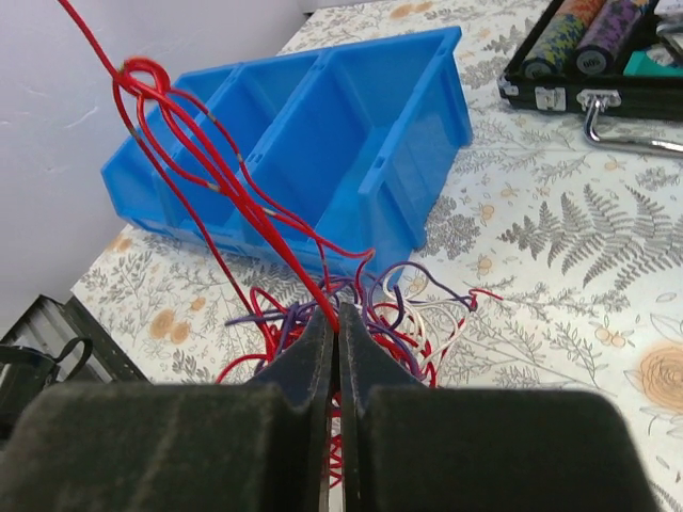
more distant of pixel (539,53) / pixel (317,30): Pixel (317,30).
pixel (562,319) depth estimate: 313 millimeters.
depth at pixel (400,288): 391 millimeters.
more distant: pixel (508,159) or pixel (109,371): Pixel (109,371).
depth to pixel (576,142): 392 millimeters.
